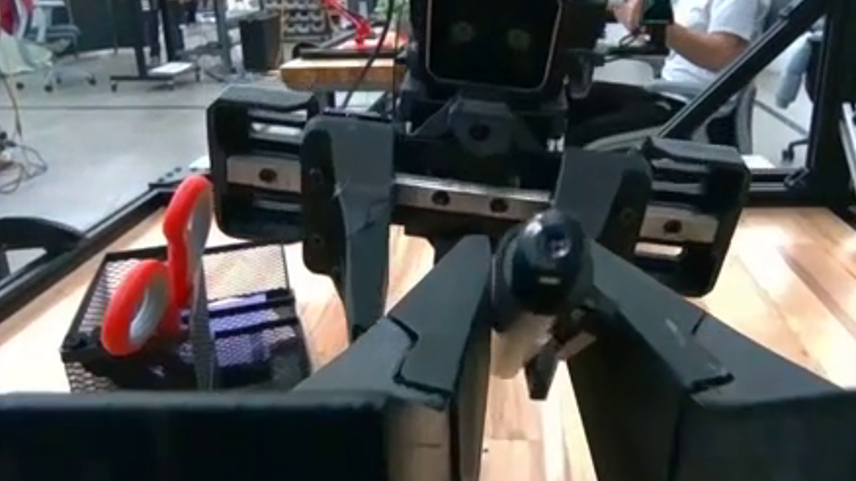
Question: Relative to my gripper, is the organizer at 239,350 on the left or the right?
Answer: Left.

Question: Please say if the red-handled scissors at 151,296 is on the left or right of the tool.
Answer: Left.

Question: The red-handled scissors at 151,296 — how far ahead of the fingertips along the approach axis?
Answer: 12.9 cm.

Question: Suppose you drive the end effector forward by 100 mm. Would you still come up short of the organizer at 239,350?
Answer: Yes.

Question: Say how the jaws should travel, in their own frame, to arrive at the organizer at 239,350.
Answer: Left: 16.4 cm, then down: 20.3 cm, then forward: 24.5 cm.

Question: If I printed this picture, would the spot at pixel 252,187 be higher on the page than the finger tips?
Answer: Yes.

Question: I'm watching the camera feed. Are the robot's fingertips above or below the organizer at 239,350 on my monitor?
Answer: Above.

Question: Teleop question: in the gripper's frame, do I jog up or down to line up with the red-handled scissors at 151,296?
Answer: Down.

